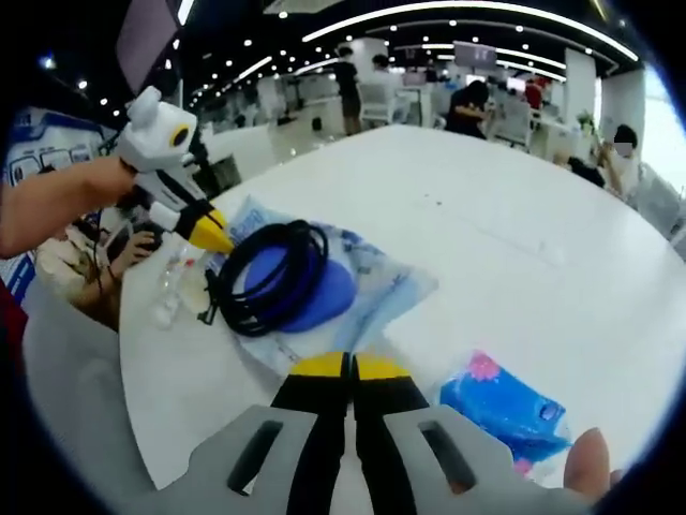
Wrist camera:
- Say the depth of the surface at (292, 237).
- 19.1 centimeters
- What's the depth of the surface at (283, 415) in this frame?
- 5.6 centimeters
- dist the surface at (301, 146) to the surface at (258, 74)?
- 251.4 centimeters
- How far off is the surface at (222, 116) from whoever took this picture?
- 379.8 centimeters
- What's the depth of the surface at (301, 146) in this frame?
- 365.6 centimeters
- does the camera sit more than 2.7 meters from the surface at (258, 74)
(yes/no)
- yes
